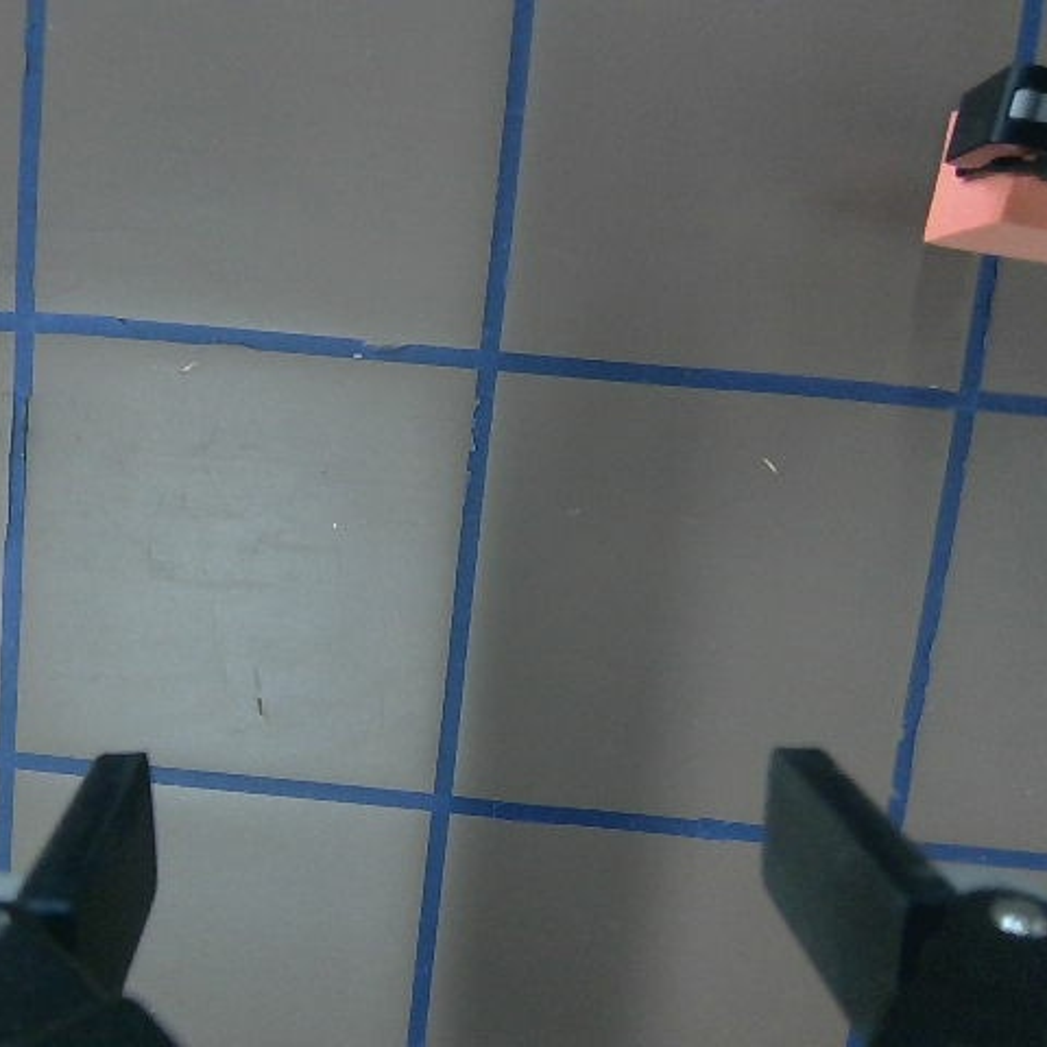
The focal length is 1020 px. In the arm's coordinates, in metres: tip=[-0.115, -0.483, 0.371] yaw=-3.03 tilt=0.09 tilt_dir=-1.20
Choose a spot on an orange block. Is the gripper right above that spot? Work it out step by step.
Orange block: at (1008, 217)
Spot straight below the gripper: (440, 511)
Offset right in the picture ≈ 0.227 m
Offset up in the picture ≈ 0.129 m
Picture right, in the arm's axes = (cos(yaw), sin(yaw)) = (cos(-3.03), sin(-3.03)) = (-0.994, -0.111)
Picture up, in the arm's axes = (-sin(yaw), cos(yaw)) = (0.111, -0.994)
Move = offset right * picture right + offset up * picture up = 0.227 * (-0.994, -0.111) + 0.129 * (0.111, -0.994) = (-0.211, -0.153) m
Goal = tip + move = (-0.115, -0.483) + (-0.211, -0.153) = (-0.326, -0.636) m
Length of the move = sqrt((-0.211)^2 + (-0.153)^2) = 0.261 m
Lined up (within 0.02 m)? 0.261 >= 0.02, so no
